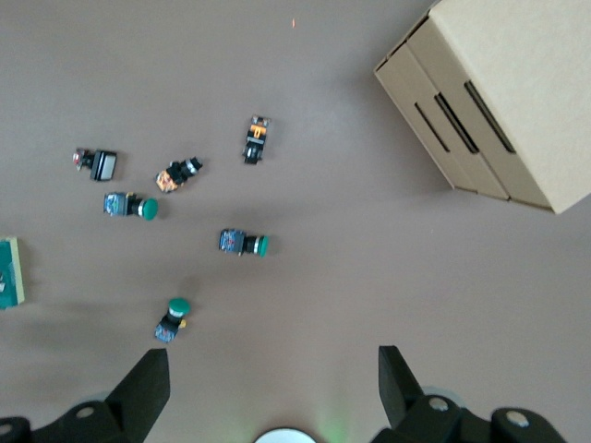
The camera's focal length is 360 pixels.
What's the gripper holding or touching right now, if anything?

Nothing, the jaws are empty

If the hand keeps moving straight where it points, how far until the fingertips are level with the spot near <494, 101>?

19.7 cm.

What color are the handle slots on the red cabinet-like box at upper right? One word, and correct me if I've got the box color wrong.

Beige

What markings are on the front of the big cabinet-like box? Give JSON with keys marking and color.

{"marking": "long narrow slots or bars", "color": "black"}

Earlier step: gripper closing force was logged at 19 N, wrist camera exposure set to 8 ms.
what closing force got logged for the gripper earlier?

19 N

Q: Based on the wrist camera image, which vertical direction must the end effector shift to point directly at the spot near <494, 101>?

Up.

